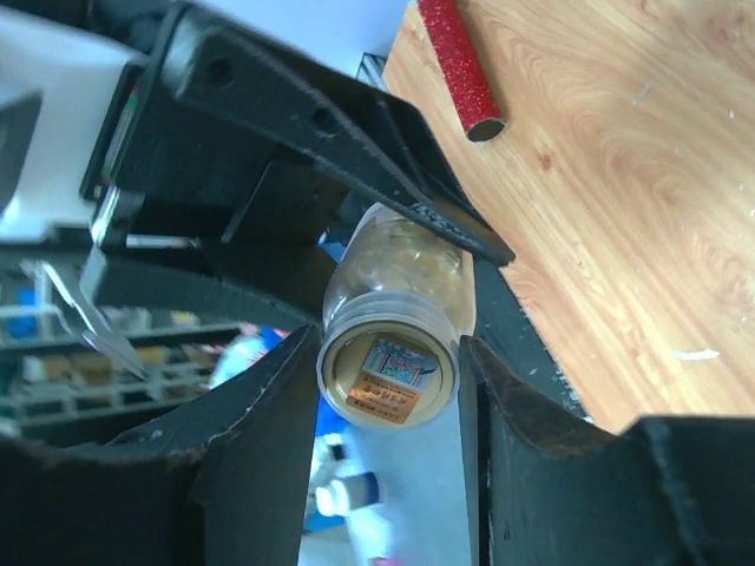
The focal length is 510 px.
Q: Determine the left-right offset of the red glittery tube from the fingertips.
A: Right: 3.0 inches.
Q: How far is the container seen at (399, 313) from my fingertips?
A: 0.7 inches.
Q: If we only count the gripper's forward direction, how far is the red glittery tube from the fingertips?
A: 14.0 inches.
